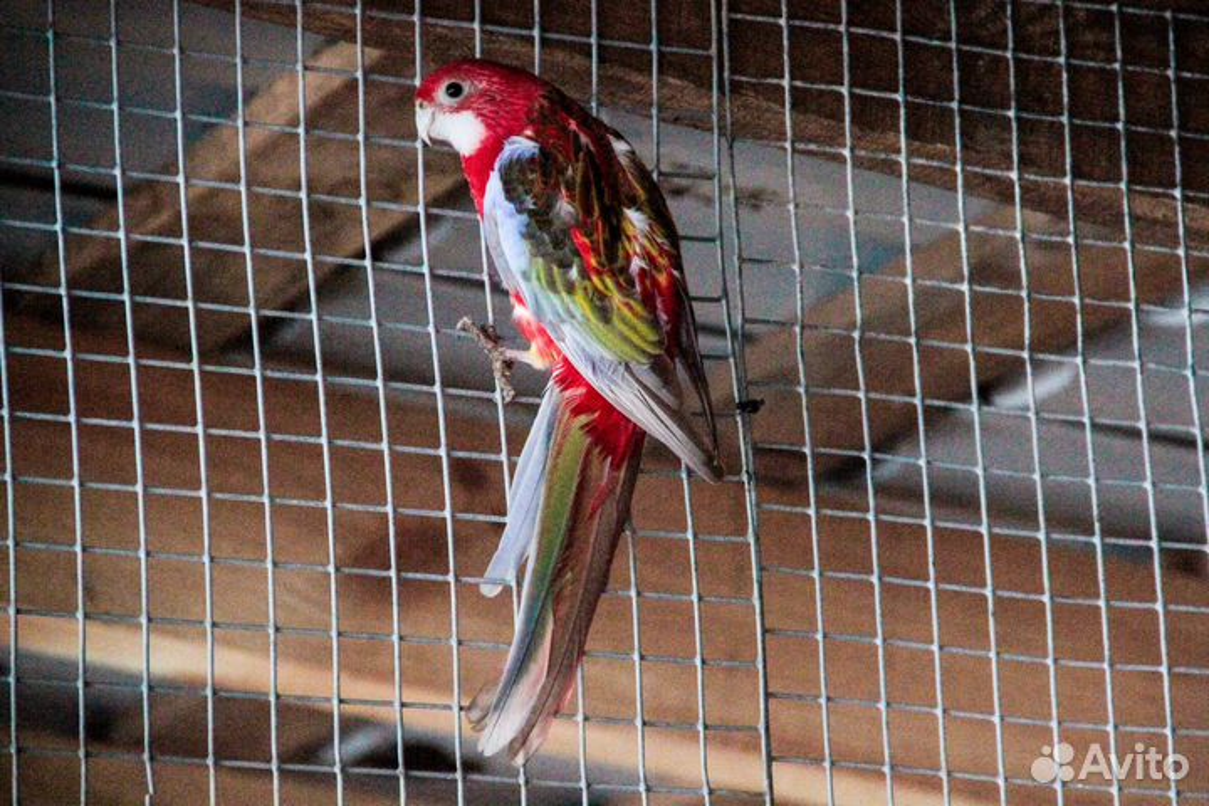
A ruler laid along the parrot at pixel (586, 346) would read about 27.0 centimeters.
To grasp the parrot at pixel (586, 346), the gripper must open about 8.2 centimeters.
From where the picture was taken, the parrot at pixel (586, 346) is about 103.8 centimeters away.
